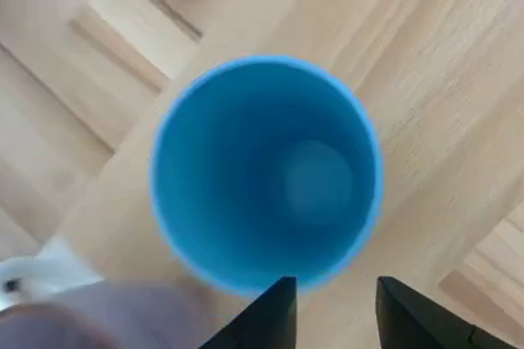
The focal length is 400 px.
Is the blue cup less than 20 cm from the gripper's fingertips?
Answer: Yes
am i left of the handle
Answer: No
Still short of the handle after the jaws advance 4 cm straight ahead?
Answer: Yes
